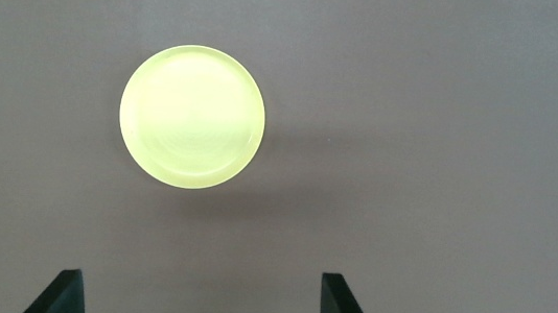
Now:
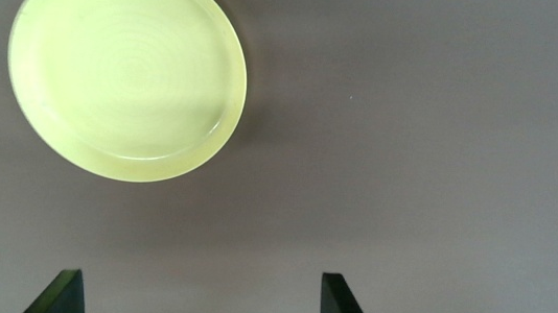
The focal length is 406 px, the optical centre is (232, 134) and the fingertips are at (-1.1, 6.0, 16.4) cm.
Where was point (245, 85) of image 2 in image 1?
[263, 126]
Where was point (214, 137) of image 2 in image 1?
[239, 160]
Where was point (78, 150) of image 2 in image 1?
[149, 164]
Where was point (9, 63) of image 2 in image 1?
[121, 101]
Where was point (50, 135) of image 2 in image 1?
[134, 151]
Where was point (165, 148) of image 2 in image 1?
[206, 167]
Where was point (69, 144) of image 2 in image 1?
[144, 159]
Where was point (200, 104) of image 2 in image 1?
[232, 139]
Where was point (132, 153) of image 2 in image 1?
[184, 169]
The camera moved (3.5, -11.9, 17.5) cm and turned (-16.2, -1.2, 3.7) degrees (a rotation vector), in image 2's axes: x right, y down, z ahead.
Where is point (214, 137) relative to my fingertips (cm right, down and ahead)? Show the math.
In image 1: (239, 160)
Lens distortion: small
Corrected for the turn = (239, 160) rotated by (16.2, 1.2, -3.7) degrees = (246, 43)
Parallax in y = 43 - 137 = -94 px
Pixels from centre = 43 - 134 = -91 px
Depth = (focal length * move down - pixels from centre * move ahead) / parallax = (406 * (-11.9) - (-91) * 17.5) / (-94) = (-4831.4 - (-1592.5)) / (-94) = -3238.9 / (-94) = 34.5 cm
Right of the camera = (x - centre x) * depth / focal length = (214 - 232) * 34.5 / 406 = -1.5 cm
Down from the camera = (y - centre y) * depth / focal length = (137 - 134) * 34.5 / 406 = 0.3 cm
From the fingertips = (right, down, depth) - fingertips = (-1.5, 0.3, 34.5) - (-1.1, 6.0, 16.4) = (-0.4, -5.7, 18.1) cm
If I closed now, would that point be between the fingertips? no
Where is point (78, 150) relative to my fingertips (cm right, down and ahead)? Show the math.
In image 1: (149, 164)
Lens distortion: small
Corrected for the turn = (149, 164) rotated by (16.2, 1.2, -3.7) degrees = (155, 53)
Parallax in y = 53 - 150 = -97 px
Pixels from centre = 53 - 134 = -81 px
Depth = (focal length * move down - pixels from centre * move ahead) / parallax = (406 * (-11.9) - (-81) * 17.5) / (-97) = (-4831.4 - (-1417.5)) / (-97) = -3413.9 / (-97) = 35.2 cm
Right of the camera = (x - centre x) * depth / focal length = (78 - 232) * 35.2 / 406 = -13.4 cm
Down from the camera = (y - centre y) * depth / focal length = (150 - 134) * 35.2 / 406 = 1.4 cm
From the fingertips = (right, down, depth) - fingertips = (-13.4, 1.4, 35.2) - (-1.1, 6.0, 16.4) = (-12.3, -4.6, 18.8) cm
If I closed now, would that point be between the fingertips? no
